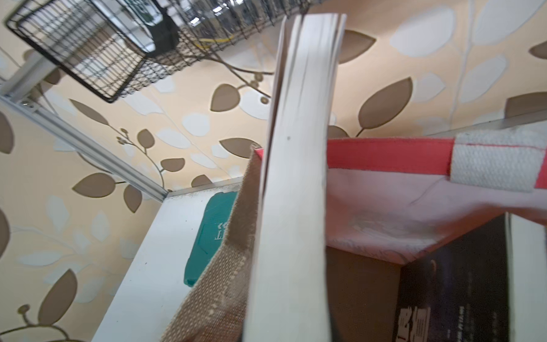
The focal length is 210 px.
| which farther pixel column 355, row 26 or pixel column 154, row 167 | Pixel column 154, row 167 |
| straight-line distance pixel column 360, row 311 to pixel column 131, row 39 | 44.0 cm |
| pixel column 75, row 157 distance from viewpoint | 60.9 cm |
